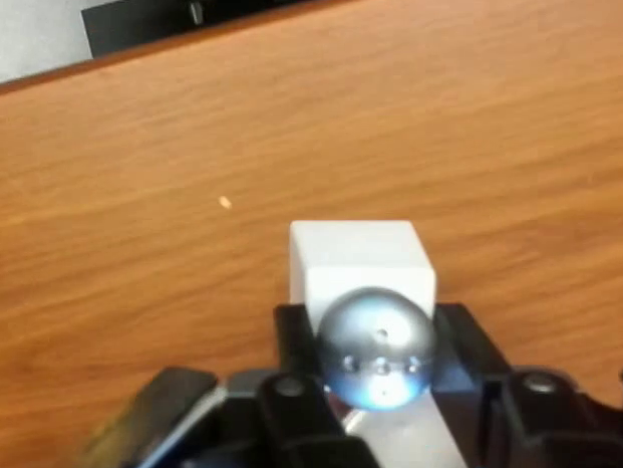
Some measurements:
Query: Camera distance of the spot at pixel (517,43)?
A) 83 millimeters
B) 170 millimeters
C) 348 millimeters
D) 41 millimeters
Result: C
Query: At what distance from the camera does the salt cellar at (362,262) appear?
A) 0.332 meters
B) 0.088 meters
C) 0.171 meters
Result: C
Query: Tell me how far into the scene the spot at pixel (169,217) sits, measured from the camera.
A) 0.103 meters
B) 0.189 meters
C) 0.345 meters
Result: C
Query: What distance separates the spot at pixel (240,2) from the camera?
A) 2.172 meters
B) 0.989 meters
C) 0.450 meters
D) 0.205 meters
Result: B
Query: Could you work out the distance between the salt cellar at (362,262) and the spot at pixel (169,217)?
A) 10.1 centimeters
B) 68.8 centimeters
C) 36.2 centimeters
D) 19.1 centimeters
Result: D
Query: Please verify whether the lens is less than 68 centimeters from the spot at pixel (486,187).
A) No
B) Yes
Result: B
